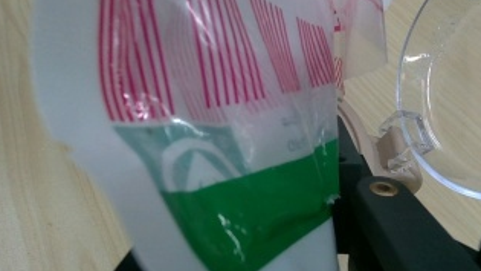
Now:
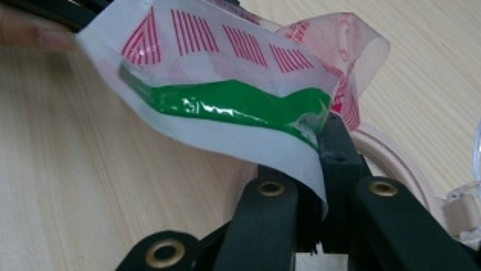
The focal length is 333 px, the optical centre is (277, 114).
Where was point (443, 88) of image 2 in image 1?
hidden
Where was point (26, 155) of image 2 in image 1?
out of view
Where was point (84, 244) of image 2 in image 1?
[52, 211]
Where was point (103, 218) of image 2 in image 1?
[70, 187]
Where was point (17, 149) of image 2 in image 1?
out of view
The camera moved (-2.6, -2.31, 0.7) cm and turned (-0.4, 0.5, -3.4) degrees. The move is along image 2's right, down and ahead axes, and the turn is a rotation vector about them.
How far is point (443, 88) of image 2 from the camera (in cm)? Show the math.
In image 1: hidden, so can't triangulate
Depth by eye ≈ 32.1 cm
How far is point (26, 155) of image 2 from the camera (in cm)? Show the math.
In image 1: out of view, so can't triangulate
Depth by eye ≈ 18.6 cm
